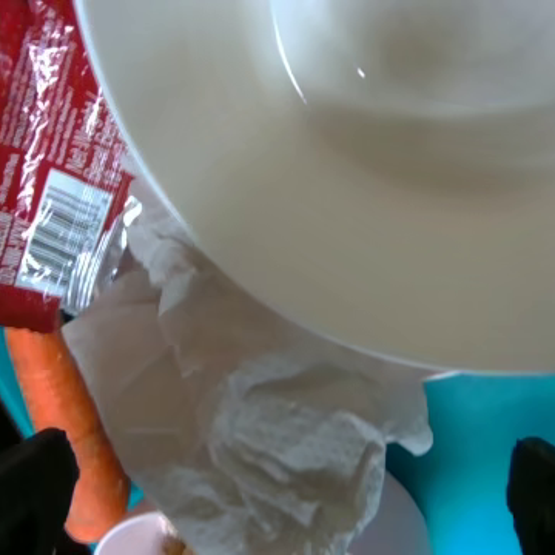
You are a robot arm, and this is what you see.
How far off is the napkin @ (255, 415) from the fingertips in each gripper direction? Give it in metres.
left by 0.006, up by 0.006 and forward by 0.004
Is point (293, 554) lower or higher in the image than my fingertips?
lower
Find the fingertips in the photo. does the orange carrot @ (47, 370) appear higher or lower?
higher
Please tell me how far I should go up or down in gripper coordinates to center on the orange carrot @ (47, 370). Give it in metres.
down by 0.029
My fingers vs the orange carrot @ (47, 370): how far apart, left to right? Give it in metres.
left by 0.081
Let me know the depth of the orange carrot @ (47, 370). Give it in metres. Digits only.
0.166
